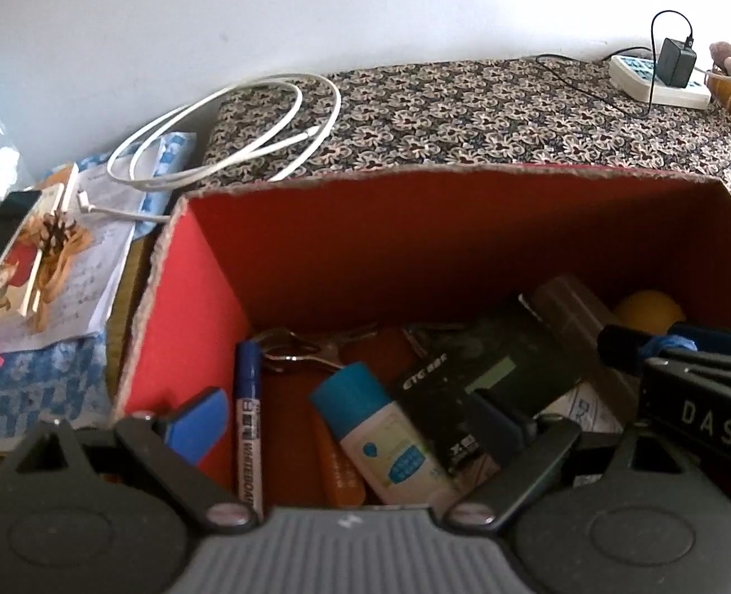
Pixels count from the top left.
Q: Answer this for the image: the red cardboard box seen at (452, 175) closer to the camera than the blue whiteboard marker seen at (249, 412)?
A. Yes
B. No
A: A
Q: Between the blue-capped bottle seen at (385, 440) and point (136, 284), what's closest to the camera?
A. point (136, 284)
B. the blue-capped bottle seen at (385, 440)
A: B
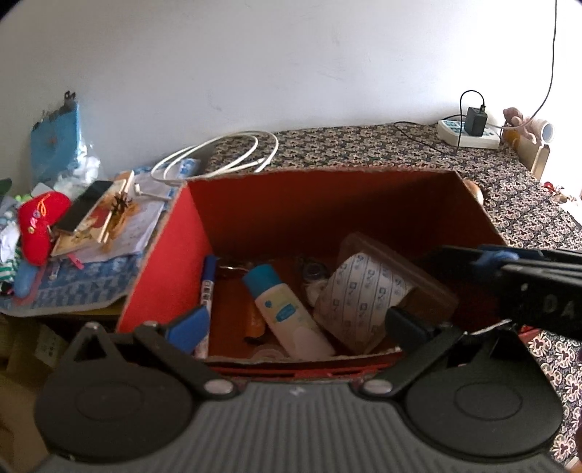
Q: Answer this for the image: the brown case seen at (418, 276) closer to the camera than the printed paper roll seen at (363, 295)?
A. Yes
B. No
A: B
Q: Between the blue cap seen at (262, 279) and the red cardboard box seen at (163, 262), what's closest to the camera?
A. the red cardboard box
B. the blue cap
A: A
